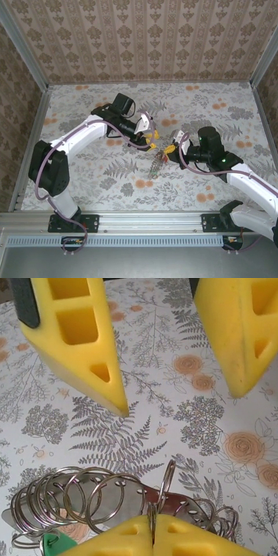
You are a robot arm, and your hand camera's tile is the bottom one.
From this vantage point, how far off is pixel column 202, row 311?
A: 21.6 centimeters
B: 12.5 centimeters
B: 12.5 centimeters
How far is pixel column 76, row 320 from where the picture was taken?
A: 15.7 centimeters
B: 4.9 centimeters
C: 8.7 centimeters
C: 8.7 centimeters
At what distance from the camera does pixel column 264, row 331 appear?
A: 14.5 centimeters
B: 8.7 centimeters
B: 8.7 centimeters
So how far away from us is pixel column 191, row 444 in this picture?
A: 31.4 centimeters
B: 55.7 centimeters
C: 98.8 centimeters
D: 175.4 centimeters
A: 31.4 centimeters
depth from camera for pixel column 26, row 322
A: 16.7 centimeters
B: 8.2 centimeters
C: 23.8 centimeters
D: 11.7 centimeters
B: 8.2 centimeters
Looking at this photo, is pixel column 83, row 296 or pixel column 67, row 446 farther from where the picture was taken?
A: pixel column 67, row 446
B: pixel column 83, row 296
A: pixel column 67, row 446
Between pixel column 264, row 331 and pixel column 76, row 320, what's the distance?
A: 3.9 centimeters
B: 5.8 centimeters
B: 5.8 centimeters
